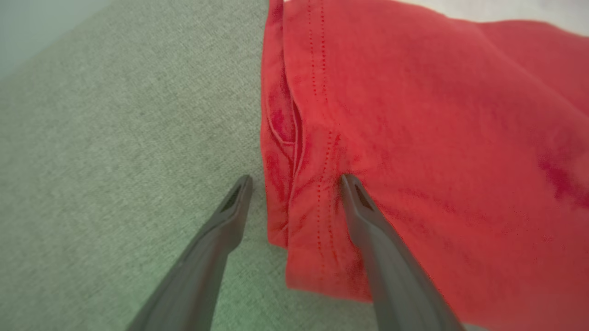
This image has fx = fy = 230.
Operator: Let me know the depth of the leg hem seen at column 290, row 139.
(a) 0.07 m
(b) 0.05 m
(c) 0.10 m
(d) 0.15 m
Robot: c
Operator: Can you estimate how far the point at column 479, row 139 is from the leg hem seen at column 290, row 139?
(a) 0.19 m
(b) 0.09 m
(c) 0.04 m
Robot: b
Operator: Checking: how far is the point at column 445, row 156 from the point at column 472, row 196? I need it in m. A rough figure will do.
Robot: 0.02 m
Operator: Estimate the distance between the camera and the point at column 479, row 139.
(a) 0.21 m
(b) 0.10 m
Robot: b
